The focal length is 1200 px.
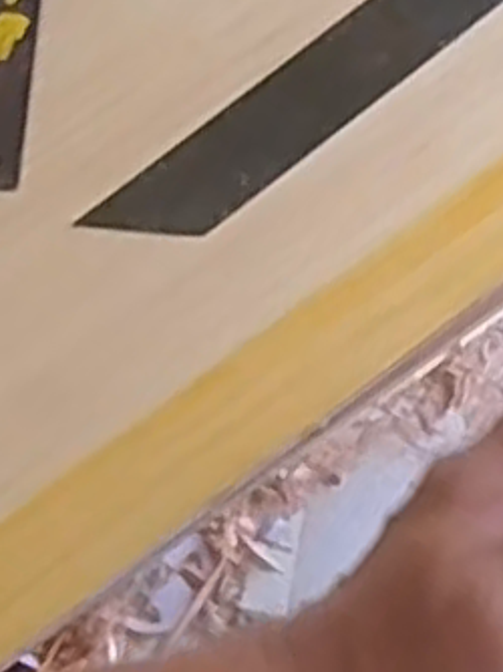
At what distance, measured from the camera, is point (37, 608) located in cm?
63.0

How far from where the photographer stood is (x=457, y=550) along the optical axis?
1.114 ft

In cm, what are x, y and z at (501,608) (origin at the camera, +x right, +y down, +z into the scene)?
(6.9, 7.5, 33.4)

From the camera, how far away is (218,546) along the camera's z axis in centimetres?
63.2

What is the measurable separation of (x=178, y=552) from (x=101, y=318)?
127 mm

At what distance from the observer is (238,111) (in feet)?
2.189

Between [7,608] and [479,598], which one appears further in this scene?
[7,608]

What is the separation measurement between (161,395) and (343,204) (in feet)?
0.460

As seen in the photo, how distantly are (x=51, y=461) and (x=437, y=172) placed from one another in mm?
256

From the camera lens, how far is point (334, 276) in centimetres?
64.2

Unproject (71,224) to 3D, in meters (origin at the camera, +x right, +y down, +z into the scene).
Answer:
(-0.098, -0.061, 0.660)

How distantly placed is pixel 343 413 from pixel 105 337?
0.131 metres

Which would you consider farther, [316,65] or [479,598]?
[316,65]

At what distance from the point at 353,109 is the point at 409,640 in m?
0.380

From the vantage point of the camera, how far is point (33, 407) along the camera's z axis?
0.637m

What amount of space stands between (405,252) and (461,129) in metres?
0.077

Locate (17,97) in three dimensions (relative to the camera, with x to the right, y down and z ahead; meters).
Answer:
(-0.133, -0.135, 0.681)

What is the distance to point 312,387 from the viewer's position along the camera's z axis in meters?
0.633

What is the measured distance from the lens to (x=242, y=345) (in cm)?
63.9

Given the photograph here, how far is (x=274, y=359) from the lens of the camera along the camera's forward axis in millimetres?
638
